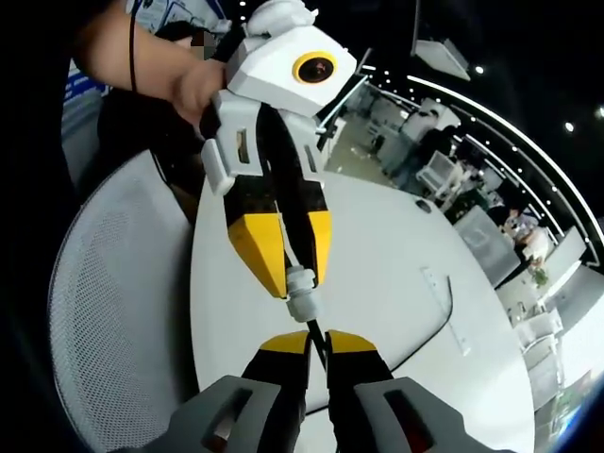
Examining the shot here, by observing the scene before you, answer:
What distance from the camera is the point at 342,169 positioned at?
283.1 centimetres

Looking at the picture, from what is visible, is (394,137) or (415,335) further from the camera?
(394,137)

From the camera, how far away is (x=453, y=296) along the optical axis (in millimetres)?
499

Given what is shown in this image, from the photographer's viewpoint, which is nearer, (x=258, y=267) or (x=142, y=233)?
(x=258, y=267)

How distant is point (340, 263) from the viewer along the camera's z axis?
1.384ft

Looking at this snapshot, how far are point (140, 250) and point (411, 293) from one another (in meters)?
0.57

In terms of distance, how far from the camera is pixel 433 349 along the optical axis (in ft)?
1.10

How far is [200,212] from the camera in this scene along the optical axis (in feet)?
1.21

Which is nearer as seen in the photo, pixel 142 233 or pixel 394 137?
pixel 142 233

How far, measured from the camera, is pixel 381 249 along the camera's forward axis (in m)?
0.51

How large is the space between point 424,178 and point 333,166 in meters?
1.39

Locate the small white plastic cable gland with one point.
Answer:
[302,292]

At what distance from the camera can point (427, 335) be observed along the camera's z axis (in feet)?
1.19

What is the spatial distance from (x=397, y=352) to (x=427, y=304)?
0.19m

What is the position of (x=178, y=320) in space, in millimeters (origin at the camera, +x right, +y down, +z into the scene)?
(-200, 129, 232)

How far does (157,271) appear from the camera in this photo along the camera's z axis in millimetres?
242

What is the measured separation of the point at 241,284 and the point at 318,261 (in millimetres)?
225

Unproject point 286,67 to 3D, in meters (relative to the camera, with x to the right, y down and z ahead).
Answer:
(-0.015, -0.101, 0.089)
